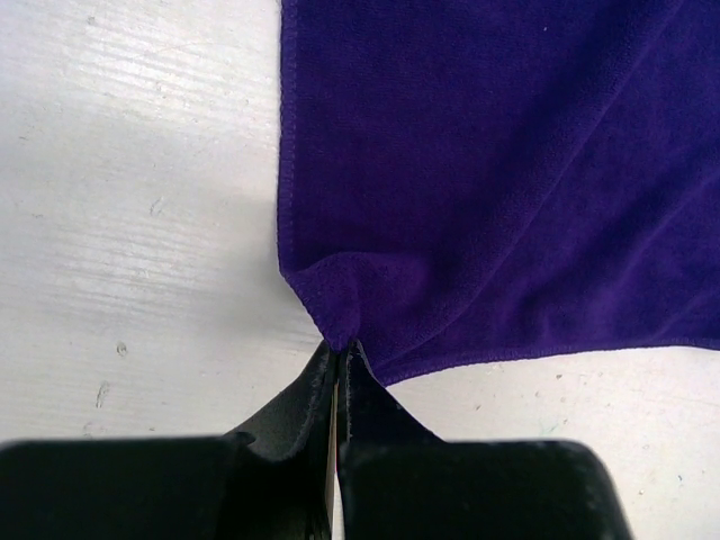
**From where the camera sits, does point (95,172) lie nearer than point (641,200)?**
Yes.

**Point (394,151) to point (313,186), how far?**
That's roughly 4 cm.

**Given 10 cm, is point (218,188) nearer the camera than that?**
No.

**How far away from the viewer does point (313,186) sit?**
18 cm, roughly.

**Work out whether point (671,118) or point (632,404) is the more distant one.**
I'd go with point (632,404).

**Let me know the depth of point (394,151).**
Depth: 19 cm.

